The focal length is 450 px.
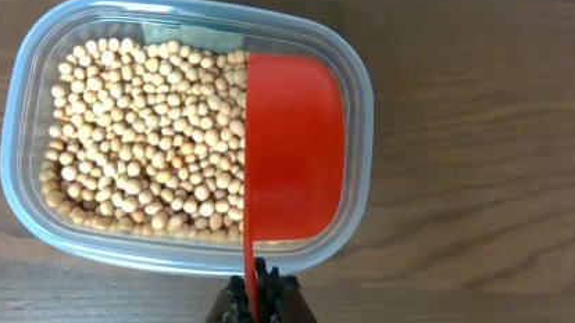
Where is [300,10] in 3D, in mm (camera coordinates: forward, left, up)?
(282, -8, 94)

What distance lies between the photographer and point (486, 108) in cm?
29.9

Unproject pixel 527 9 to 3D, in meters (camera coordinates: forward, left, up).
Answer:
(0.312, -0.157, 0.101)

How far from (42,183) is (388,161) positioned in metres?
0.19

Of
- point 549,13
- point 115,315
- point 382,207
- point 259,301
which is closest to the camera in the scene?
point 259,301

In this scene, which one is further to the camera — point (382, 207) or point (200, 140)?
point (382, 207)

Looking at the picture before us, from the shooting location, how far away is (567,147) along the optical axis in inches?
12.11

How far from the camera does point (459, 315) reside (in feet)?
0.93

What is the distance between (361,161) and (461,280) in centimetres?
13.1

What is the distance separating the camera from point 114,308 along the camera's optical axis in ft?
0.81

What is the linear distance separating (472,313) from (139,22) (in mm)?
253

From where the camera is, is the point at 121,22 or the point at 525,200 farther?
the point at 525,200

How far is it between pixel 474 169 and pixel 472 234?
1.60 inches

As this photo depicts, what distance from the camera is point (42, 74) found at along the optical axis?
190 mm

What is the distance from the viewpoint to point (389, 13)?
0.29 meters

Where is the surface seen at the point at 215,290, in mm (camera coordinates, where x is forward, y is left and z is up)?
(258, 42, -75)

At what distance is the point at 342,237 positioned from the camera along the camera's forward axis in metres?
0.20

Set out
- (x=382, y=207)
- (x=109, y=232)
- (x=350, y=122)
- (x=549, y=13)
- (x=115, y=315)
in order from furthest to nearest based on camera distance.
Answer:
(x=549, y=13) → (x=382, y=207) → (x=115, y=315) → (x=350, y=122) → (x=109, y=232)

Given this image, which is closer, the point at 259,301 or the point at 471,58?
the point at 259,301

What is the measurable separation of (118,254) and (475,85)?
0.788 ft

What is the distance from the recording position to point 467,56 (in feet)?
0.99

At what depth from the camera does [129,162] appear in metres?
0.20

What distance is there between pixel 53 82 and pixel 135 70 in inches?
1.47
